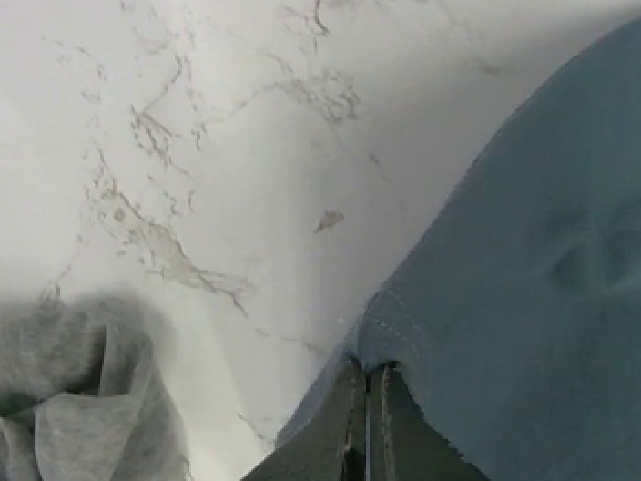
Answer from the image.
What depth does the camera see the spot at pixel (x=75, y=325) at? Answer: 26.4 cm.
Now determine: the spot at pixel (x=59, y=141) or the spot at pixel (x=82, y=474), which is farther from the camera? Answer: The spot at pixel (x=59, y=141).
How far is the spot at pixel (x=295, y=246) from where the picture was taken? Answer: 26.2 cm.
